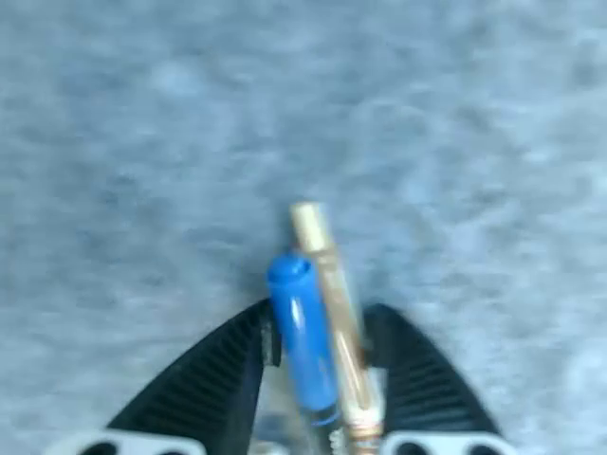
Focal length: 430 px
The point at column 588, row 191 or the point at column 441, row 407, farther from camera? Tell me briefly.
Answer:
My answer is the point at column 588, row 191.
How far off is the blue-capped pen located at column 301, row 341 from the point at column 61, row 191 in inches? Tell me briefly.
Answer:
They're about 3 inches apart.
how far away is the point at column 382, row 336 from the point at column 253, row 14
(Unit: inches) Tell me briefly.
Answer:
Just about 3 inches.
depth from camera for the blue-capped pen located at column 301, row 341
(Unit: inches) Tell me briefly.
Answer:
Its depth is about 5 inches.
How far from the camera would you say the point at column 418, row 24 is in inches? Tell me briefly.
Answer:
Depth: 4 inches.
Which is closest to the camera between the point at column 382, row 336 and the point at column 30, row 422? Tell me briefly.
Answer:
The point at column 382, row 336 is nearer the lens.
